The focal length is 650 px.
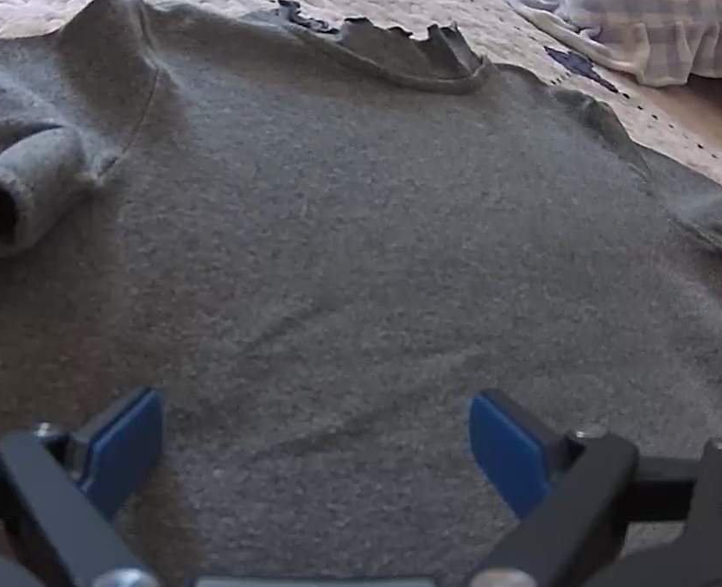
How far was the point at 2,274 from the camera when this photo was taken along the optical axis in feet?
0.531

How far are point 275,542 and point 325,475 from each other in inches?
0.95

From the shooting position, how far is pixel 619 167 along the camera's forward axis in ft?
1.161

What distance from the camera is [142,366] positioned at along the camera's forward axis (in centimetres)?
16.5

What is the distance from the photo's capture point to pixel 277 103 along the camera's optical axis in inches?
10.39

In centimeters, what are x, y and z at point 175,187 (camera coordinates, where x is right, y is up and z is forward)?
(-6.3, 3.6, 21.0)

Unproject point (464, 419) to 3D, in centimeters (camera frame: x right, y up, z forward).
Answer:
(3.2, -3.9, 19.7)

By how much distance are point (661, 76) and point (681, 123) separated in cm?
6.6

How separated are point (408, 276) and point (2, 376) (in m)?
0.139

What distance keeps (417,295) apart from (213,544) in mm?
114

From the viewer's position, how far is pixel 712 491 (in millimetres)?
83

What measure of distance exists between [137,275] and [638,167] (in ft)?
0.992

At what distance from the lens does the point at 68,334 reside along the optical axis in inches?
6.36

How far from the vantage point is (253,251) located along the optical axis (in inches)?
8.14

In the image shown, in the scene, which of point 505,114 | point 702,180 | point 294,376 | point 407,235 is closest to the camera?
point 294,376

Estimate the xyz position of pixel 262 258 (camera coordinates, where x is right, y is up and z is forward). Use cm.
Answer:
(-3.2, 1.1, 20.6)

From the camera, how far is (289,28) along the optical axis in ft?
0.972

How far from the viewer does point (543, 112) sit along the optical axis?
0.365 meters

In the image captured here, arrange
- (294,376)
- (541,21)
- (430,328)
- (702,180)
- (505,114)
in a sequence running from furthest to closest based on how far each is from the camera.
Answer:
(541,21)
(702,180)
(505,114)
(430,328)
(294,376)

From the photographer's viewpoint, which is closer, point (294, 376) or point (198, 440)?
point (198, 440)

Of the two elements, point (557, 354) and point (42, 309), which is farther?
point (557, 354)

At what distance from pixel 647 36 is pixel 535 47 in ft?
0.485

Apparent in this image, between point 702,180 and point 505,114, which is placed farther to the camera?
point 702,180
